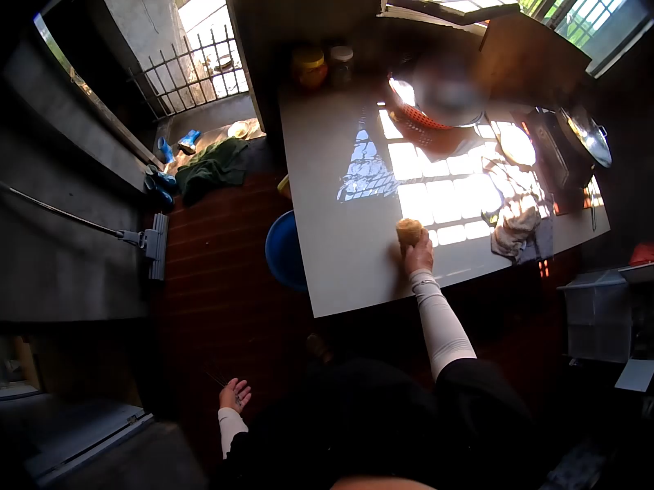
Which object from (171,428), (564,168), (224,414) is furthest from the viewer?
(171,428)

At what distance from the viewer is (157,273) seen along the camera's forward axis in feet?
3.952

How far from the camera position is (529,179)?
2.181 ft

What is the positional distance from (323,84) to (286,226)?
536mm

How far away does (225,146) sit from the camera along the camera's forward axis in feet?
4.715

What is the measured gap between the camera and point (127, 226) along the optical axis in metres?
1.204

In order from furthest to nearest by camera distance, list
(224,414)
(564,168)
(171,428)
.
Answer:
1. (171,428)
2. (564,168)
3. (224,414)

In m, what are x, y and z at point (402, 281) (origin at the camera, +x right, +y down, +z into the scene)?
(0.193, 0.095, 0.623)

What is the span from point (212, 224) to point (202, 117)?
1402mm

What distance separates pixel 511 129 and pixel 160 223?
185.6 centimetres

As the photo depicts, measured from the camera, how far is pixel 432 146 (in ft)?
2.468

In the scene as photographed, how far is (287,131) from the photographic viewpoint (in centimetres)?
71.2

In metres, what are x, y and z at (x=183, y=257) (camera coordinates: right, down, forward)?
(-0.844, 0.067, 1.302)

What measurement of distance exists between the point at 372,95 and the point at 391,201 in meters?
0.415

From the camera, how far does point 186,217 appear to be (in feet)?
4.545

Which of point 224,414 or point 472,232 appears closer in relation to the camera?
point 224,414

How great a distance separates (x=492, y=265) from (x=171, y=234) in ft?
5.330

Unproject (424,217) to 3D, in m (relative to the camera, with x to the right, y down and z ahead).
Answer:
(0.277, -0.080, 0.675)

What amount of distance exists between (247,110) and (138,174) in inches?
48.93

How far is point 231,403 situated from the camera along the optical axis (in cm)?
49.1

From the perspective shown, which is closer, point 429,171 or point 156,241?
point 429,171

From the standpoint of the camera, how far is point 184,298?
4.121 feet
